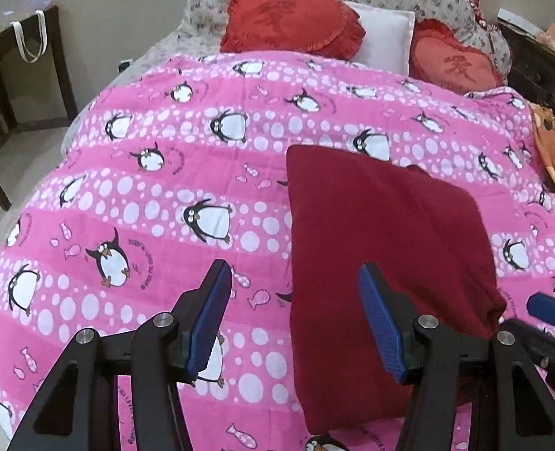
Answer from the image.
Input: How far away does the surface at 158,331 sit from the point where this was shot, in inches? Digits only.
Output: 3.0
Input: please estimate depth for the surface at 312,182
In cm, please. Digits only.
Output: 25.5
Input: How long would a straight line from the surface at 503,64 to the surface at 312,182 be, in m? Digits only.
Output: 1.237
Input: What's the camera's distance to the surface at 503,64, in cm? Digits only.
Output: 74.9
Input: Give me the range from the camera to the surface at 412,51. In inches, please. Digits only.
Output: 29.3
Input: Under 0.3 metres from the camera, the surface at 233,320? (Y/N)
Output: Y
